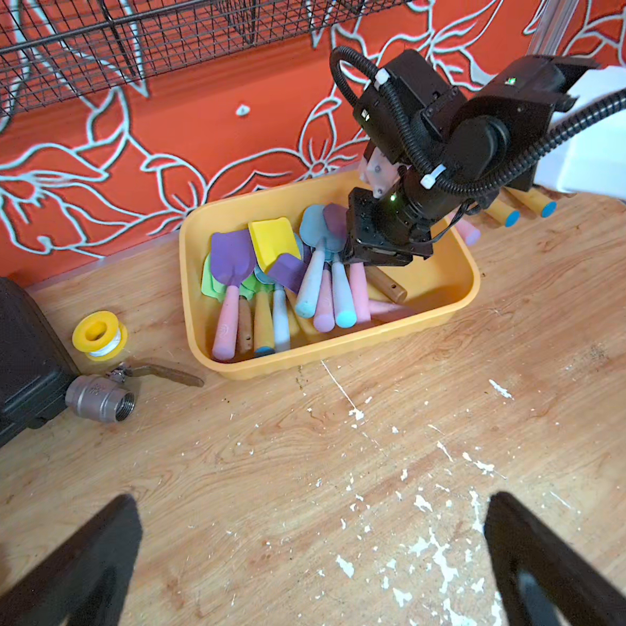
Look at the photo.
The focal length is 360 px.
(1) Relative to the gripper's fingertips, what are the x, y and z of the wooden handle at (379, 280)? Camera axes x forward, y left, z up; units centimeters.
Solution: (39.1, -9.6, 8.6)
